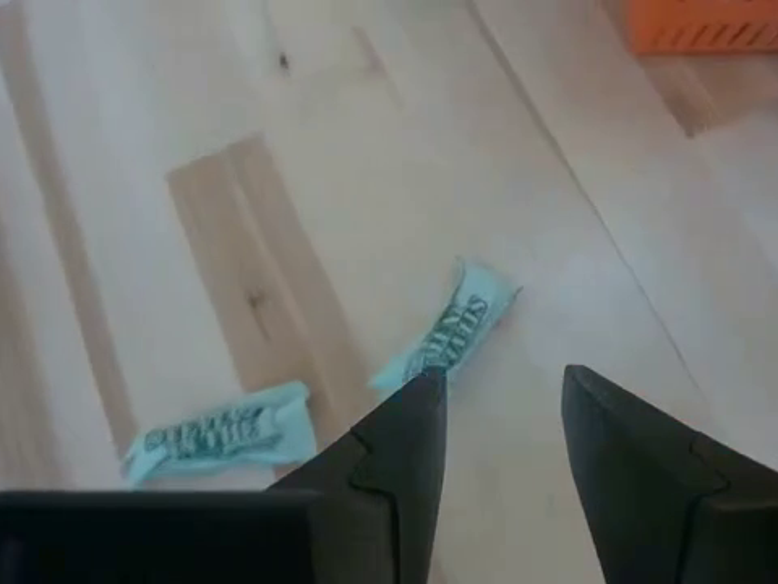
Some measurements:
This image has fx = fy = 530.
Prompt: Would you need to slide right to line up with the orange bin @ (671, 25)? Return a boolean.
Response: true

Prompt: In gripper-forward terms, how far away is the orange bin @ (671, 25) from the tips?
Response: 10.3 cm

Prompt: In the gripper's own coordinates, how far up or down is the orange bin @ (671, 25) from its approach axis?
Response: up: 8.0 cm

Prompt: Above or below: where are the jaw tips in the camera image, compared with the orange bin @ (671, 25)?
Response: below

